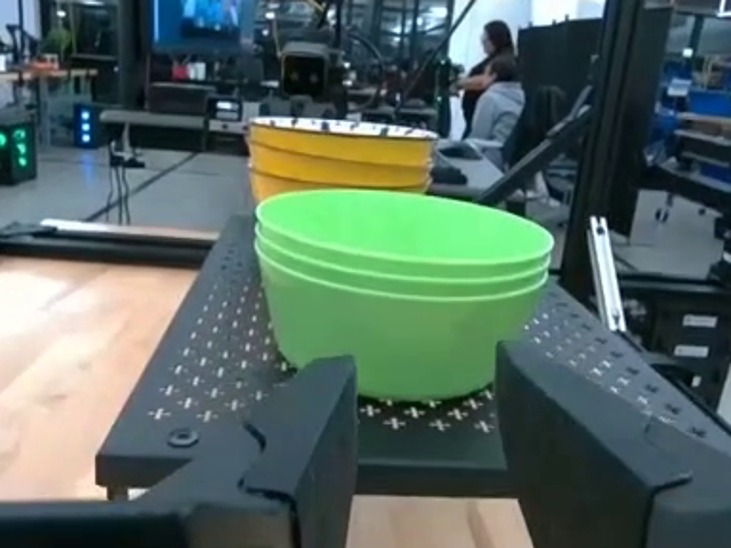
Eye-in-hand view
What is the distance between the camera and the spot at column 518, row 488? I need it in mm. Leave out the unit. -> 93
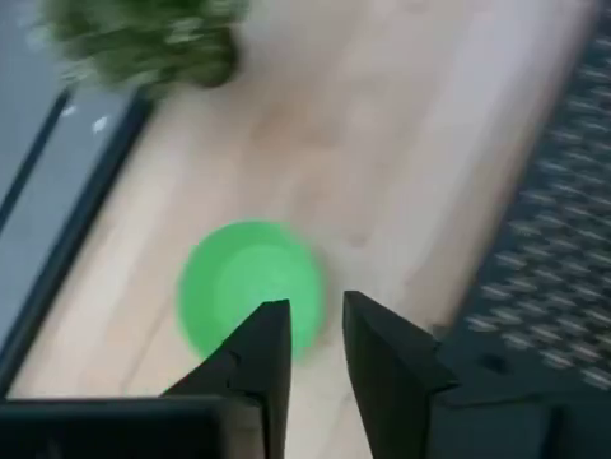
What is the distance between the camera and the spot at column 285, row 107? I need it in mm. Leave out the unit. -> 395
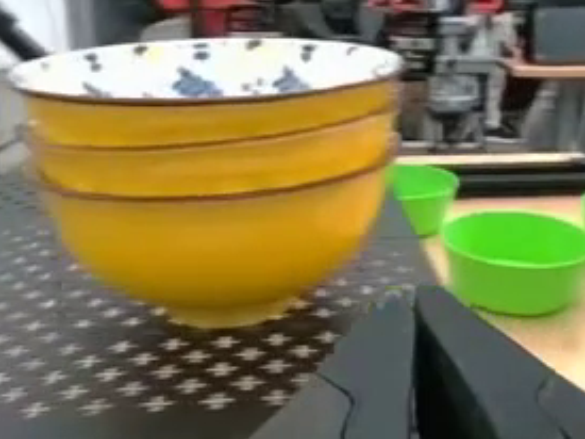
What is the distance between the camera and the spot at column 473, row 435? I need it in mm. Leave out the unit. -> 70
